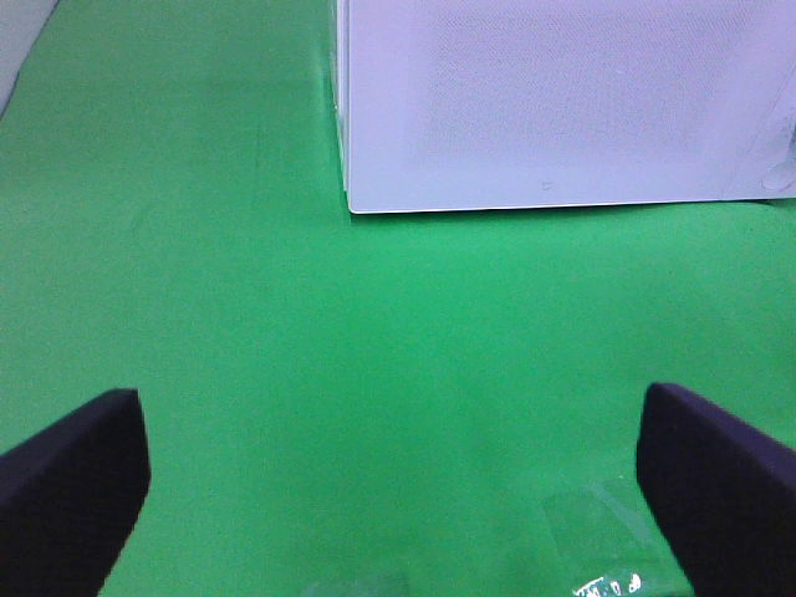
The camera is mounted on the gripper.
[request] Is the closest approach of the TCP's axis to the microwave located at <476, 105> within 1.1 inches?
[reply] No
[request] How far must the end effector move forward until its tips are level with the microwave located at <476, 105>? Use inches. No need to be exact.
[reply] About 14 inches
